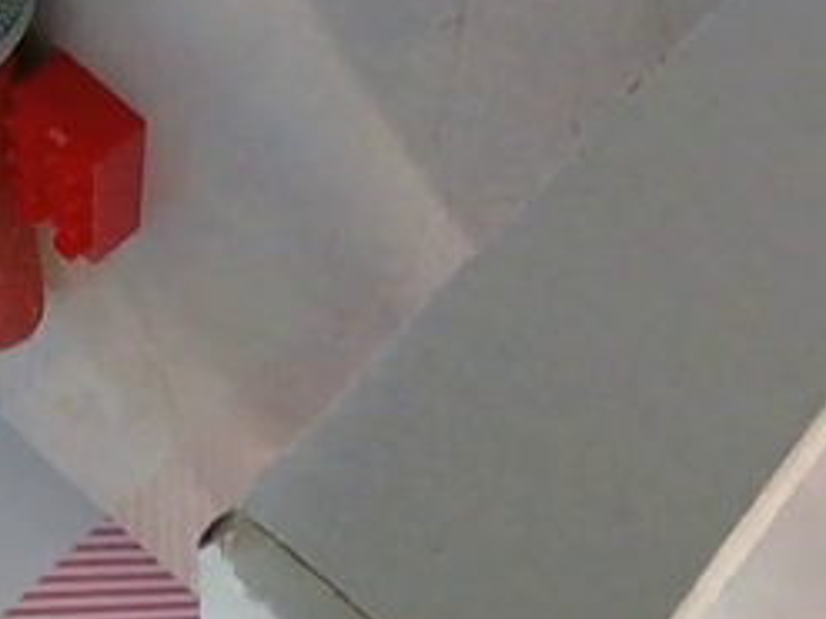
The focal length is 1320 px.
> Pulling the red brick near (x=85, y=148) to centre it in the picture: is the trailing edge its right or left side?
Left.
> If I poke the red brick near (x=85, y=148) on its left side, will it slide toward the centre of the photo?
Yes.
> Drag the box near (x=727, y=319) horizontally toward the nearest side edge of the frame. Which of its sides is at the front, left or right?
Right.
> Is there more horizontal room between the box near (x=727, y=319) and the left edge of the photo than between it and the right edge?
Yes.
